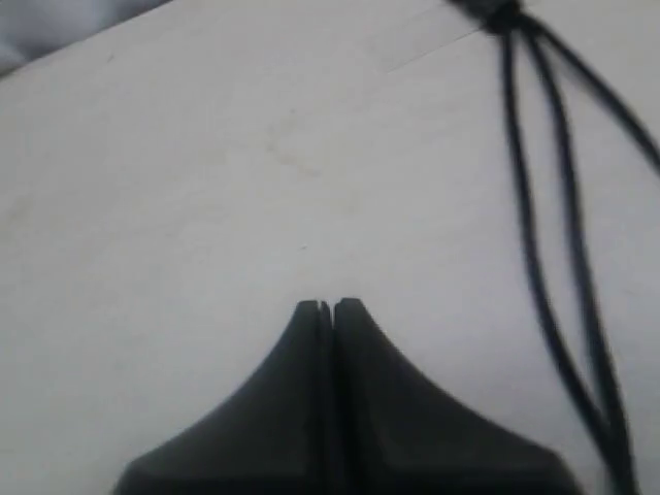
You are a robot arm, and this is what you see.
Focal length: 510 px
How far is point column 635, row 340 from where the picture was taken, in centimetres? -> 24.7 centimeters.
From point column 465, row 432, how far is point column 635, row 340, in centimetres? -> 22.8 centimeters.
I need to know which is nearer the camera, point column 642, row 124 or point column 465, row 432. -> Point column 465, row 432.
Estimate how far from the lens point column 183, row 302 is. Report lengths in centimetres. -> 30.2 centimeters.
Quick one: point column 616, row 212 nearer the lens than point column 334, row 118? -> Yes.
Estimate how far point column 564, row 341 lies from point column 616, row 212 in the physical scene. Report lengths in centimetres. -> 7.5 centimeters.
